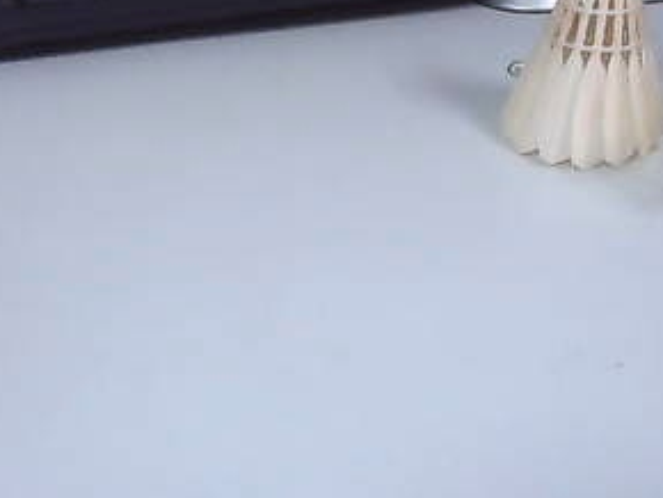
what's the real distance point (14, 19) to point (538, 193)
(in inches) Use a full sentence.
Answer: A straight line from point (14, 19) to point (538, 193) would be 9.0 inches long.
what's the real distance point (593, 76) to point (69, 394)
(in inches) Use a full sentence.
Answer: A straight line from point (593, 76) to point (69, 394) would be 8.0 inches long.
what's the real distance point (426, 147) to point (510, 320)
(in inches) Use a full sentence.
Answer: A straight line from point (426, 147) to point (510, 320) would be 4.3 inches long.
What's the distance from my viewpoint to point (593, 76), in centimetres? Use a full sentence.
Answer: From where the picture was taken, point (593, 76) is about 35.5 centimetres away.
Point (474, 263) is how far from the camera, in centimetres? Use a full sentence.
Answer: The depth of point (474, 263) is 31.2 centimetres.
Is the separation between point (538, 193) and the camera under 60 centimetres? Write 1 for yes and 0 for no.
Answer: 1
